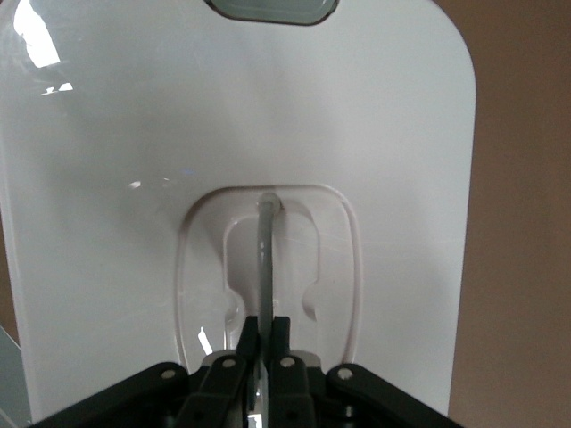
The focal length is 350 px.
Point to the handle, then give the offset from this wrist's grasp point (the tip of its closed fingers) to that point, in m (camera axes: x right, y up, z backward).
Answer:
[265,259], offset (-0.001, 0.042, -0.007)

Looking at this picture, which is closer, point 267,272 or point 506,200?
point 267,272

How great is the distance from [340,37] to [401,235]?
0.401ft

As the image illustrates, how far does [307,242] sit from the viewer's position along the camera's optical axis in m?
0.210

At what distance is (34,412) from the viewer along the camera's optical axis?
0.610ft

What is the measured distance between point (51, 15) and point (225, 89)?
3.18 inches

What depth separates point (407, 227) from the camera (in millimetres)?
220

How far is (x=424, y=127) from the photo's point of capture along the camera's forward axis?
0.204 m

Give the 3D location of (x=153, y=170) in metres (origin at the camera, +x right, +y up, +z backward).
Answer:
(-0.070, 0.025, -0.181)

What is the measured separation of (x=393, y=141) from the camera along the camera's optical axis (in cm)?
20.5

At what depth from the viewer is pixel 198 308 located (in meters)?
0.199

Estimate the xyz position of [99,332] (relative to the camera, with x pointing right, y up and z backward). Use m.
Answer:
(-0.104, -0.063, -0.190)

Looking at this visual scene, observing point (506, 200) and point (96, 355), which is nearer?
point (96, 355)

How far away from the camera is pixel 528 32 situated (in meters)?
0.401

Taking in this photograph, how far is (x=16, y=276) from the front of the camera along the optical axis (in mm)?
177

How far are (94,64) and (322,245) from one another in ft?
0.501

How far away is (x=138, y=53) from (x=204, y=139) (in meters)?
0.051

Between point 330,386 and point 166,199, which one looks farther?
point 166,199
